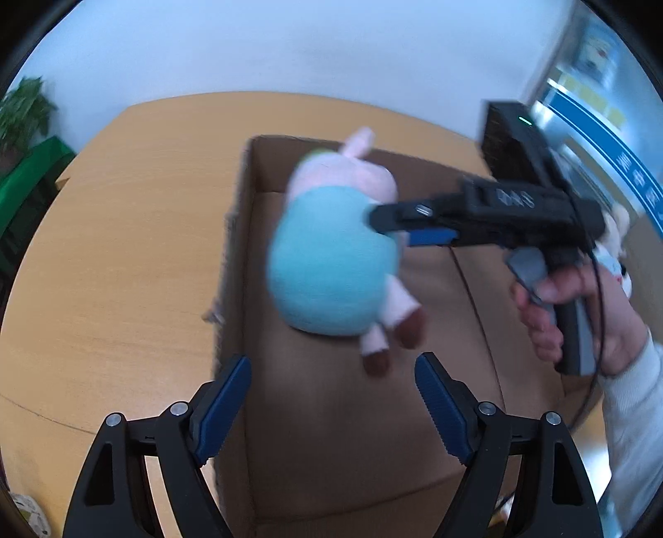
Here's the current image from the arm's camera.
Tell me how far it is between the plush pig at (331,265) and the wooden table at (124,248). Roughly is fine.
26 cm
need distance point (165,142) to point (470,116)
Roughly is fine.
98 cm
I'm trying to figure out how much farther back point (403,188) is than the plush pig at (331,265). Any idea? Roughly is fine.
16 cm
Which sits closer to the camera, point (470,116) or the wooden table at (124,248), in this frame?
the wooden table at (124,248)
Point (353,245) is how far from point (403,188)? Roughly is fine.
21 cm
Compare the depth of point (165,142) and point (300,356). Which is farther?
point (165,142)
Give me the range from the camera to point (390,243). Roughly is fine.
19 cm
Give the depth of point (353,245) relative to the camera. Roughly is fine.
18 cm
